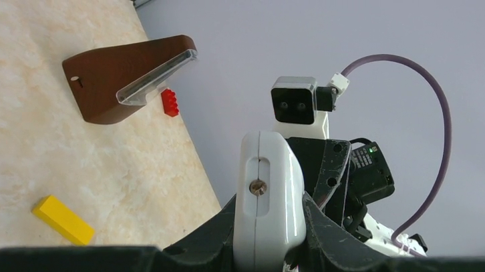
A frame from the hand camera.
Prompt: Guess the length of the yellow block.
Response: 0.076 m

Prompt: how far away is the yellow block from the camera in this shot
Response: 0.345 m

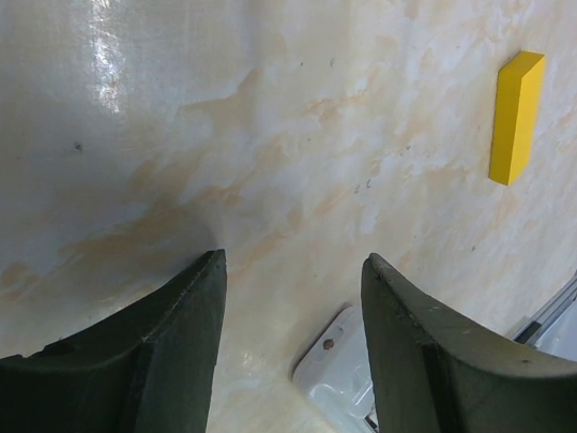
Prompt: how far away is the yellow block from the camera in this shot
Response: 0.239 m

